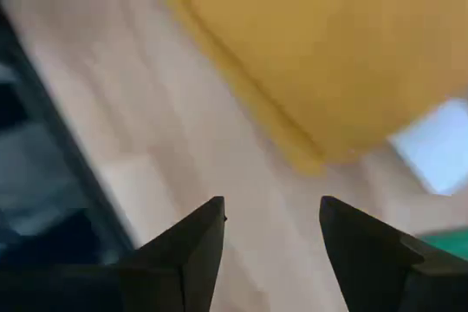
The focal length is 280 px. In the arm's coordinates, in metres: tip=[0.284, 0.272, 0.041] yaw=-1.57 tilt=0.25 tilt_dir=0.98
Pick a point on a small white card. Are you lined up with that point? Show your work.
Small white card: at (446, 146)
Where the gripper would land: (283, 175)
Error right in the image ≈ 0.077 m
Error up in the image ≈ 0.019 m
Image right, in the arm's axes = (cos(yaw), sin(yaw)) = (cos(-1.57), sin(-1.57)) = (0.001, -1.000)
Image up, in the arm's axes = (-sin(yaw), cos(yaw)) = (1.000, 0.001)
Move = error right × image right + error up × image up = 0.077 × (0.001, -1.000) + 0.019 × (1.000, 0.001) = (0.019, -0.077) m
New position = tip + move = (0.284, 0.272) + (0.019, -0.077) = (0.303, 0.195) m
Distance to move = √(0.019² + (-0.077)²) = 0.079 m
Lined up (within 0.02 m)? 0.079 ≥ 0.02, so no
